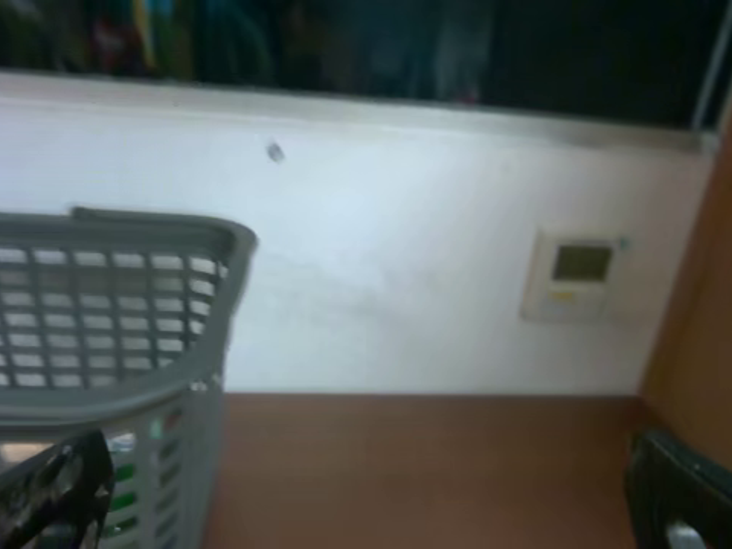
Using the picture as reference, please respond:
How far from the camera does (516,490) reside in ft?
1.859

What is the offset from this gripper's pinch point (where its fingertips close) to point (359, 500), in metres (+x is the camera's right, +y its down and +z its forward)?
(-0.008, 0.210, 0.439)

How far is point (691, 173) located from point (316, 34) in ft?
1.655

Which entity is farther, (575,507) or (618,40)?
(618,40)

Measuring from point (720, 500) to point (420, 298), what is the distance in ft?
1.951

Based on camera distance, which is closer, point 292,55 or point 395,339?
point 292,55

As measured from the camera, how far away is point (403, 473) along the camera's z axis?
0.576 m

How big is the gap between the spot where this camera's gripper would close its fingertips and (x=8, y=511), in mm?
57

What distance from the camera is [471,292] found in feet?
2.181

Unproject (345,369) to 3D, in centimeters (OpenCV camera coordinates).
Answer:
(-2.8, 13.3, 69.5)

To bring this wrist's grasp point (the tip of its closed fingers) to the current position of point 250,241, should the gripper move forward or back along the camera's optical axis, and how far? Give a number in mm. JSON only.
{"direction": "forward", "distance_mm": 350}

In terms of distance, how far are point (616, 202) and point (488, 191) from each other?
174mm

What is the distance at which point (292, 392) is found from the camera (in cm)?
70.0

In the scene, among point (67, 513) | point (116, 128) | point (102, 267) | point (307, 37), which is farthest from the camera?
point (307, 37)

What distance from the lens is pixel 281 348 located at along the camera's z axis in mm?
671

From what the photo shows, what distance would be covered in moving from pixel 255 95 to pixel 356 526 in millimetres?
480

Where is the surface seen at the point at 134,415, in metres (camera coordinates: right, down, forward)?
(-0.112, 0.068, 0.240)

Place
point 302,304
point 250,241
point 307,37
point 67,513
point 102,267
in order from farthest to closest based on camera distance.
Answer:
point 302,304 > point 307,37 > point 102,267 > point 250,241 > point 67,513

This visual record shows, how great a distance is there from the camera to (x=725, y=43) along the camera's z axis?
0.632m

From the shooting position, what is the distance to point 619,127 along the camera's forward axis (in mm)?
624

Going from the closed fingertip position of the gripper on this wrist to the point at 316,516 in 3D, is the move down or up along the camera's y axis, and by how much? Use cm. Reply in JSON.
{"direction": "down", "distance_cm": 21.5}

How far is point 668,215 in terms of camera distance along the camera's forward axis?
647 mm

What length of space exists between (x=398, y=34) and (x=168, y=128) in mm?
291

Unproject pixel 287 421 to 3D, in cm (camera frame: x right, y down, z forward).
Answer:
(-10.1, 19.0, 64.2)

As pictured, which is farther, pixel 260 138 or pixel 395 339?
pixel 395 339

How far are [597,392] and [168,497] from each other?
659 millimetres

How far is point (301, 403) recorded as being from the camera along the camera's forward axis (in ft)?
2.231
